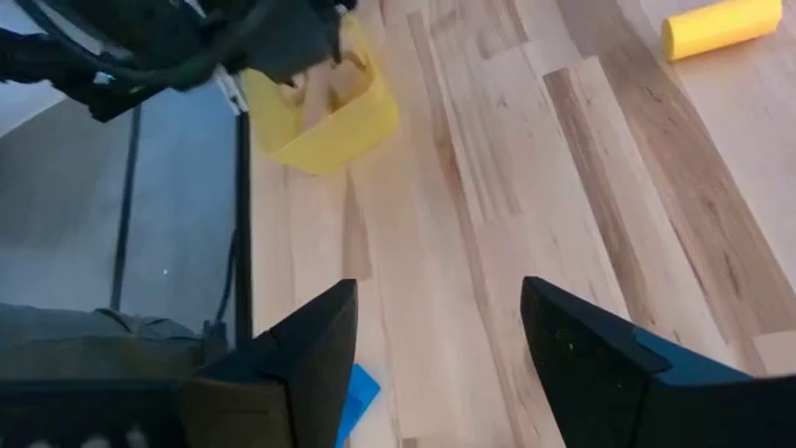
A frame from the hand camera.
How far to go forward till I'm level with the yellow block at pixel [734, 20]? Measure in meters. 0.211 m.
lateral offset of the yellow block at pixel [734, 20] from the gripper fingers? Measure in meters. Right by 0.214 m.
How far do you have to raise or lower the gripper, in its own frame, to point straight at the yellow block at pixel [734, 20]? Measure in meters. Up by 0.090 m.
